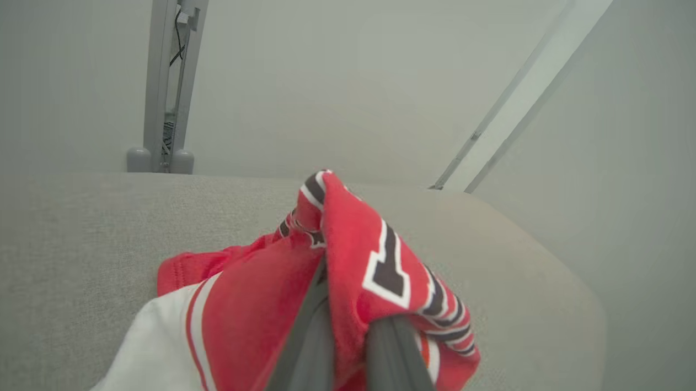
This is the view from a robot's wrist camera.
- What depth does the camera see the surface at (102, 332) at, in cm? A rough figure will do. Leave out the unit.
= 14
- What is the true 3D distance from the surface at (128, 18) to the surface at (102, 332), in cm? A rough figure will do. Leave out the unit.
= 46
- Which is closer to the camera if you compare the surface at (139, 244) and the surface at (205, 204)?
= surface at (139, 244)
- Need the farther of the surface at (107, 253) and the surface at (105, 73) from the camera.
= surface at (105, 73)
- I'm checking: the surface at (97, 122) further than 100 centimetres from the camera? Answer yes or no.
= No
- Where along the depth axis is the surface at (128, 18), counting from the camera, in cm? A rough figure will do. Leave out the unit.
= 40
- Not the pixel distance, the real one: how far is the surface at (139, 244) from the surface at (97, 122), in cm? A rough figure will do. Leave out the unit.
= 42
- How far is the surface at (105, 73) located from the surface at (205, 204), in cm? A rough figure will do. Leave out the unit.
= 37
